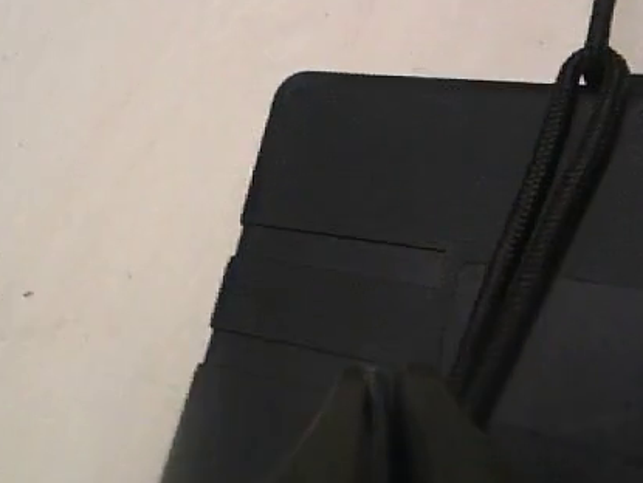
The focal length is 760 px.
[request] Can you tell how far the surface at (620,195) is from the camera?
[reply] 21.7 centimeters
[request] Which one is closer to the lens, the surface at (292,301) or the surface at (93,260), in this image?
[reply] the surface at (292,301)
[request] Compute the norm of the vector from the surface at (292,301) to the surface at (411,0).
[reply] 16.2 centimeters
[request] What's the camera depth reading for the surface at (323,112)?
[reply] 27.1 centimeters
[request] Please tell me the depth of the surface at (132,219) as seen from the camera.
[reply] 38.0 centimeters
